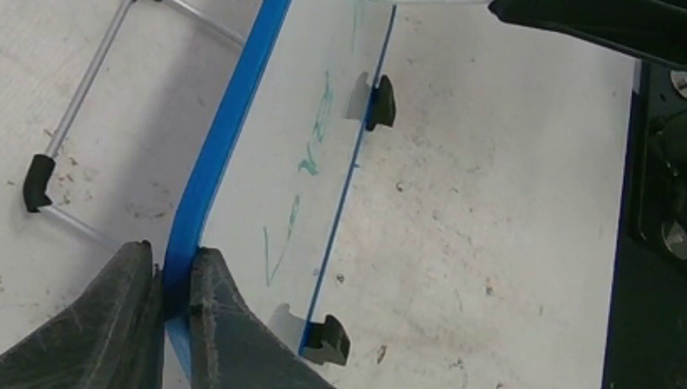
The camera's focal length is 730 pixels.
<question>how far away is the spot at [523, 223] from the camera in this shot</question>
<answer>Its depth is about 0.502 meters.</answer>
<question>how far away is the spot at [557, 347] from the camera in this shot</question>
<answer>Its depth is about 0.477 meters.</answer>
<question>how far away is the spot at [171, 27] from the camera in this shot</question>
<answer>Its depth is about 0.388 meters.</answer>
